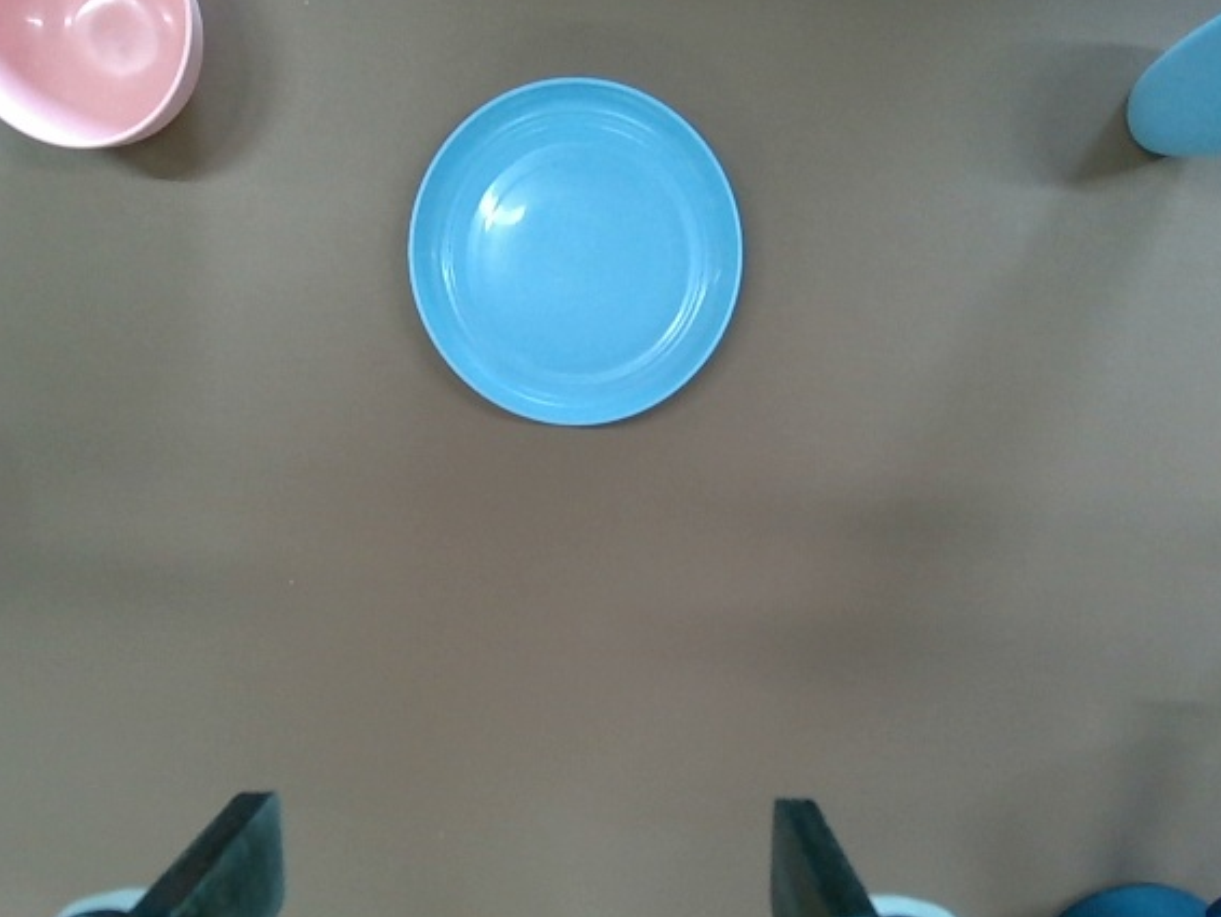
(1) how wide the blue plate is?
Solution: 20.3 cm
